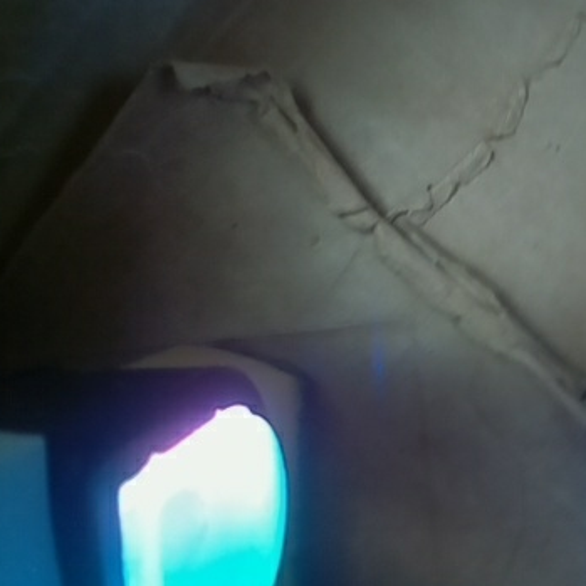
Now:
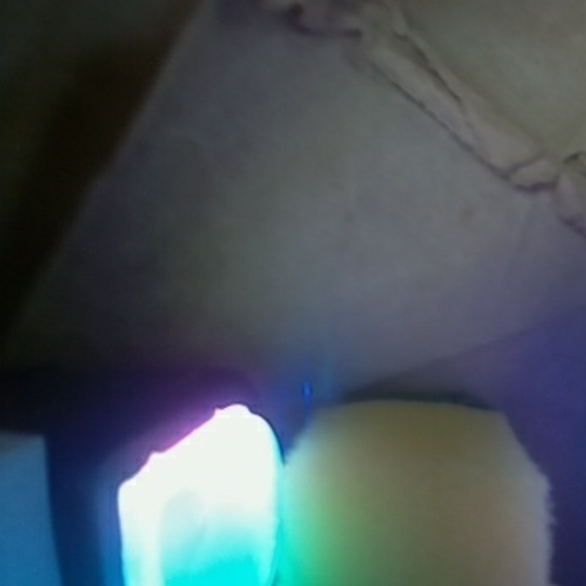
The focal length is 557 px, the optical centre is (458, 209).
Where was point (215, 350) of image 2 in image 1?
[150, 329]
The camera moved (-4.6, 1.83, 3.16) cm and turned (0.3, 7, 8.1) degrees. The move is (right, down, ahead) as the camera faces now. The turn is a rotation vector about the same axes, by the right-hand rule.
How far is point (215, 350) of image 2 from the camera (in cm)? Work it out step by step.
Match in image 1: (150, 329)
Lens distortion: too large to triangulate
Estimated depth: about 9.3 cm
